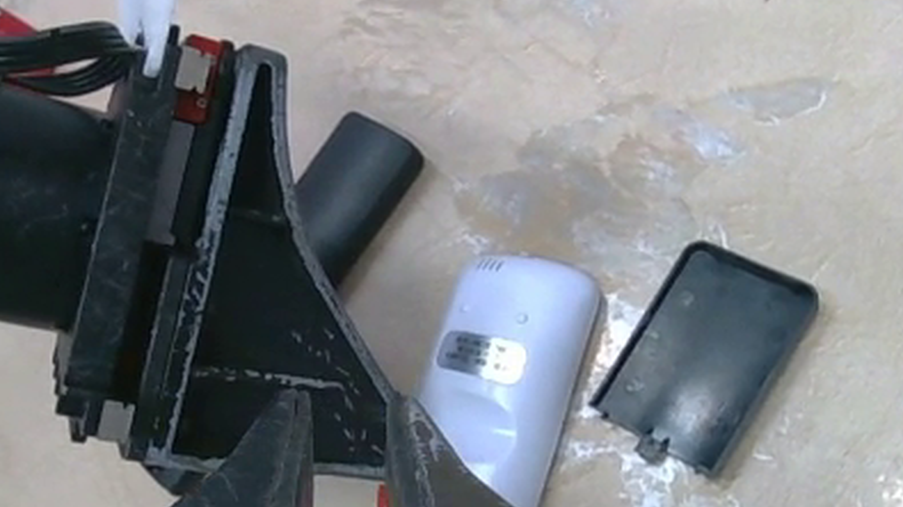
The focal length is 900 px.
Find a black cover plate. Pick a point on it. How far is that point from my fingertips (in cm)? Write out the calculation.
Where the fingertips would meet: pixel (352, 414), depth ≈ 14.9 cm
Black cover plate: pixel (725, 320), depth ≈ 24.1 cm
Ahead = object depth − fingertip depth = 24.1 − 14.9 = 9.2 cm
Right of the fingertips ≈ 10.0 cm
Down from the fingertips ≈ -1.4 cm
Distance = √(ahead² + right² + down²) = √(9.2² + 10.0² + (-1.4)²) = 13.7 cm
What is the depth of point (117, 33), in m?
0.193
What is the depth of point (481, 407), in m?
0.251
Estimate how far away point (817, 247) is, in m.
0.241
